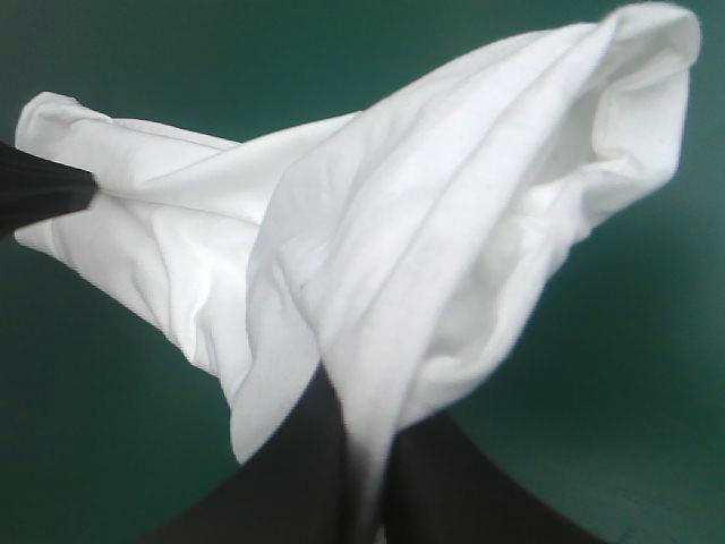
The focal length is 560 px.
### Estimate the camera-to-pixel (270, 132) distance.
351 millimeters

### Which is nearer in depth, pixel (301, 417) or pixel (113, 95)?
Pixel (301, 417)

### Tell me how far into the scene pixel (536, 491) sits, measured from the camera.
239 millimeters

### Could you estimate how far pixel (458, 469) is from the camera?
76 millimeters

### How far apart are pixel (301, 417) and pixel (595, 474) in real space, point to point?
185 millimeters

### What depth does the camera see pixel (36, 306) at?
454 millimeters

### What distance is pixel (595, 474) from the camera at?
228 millimeters

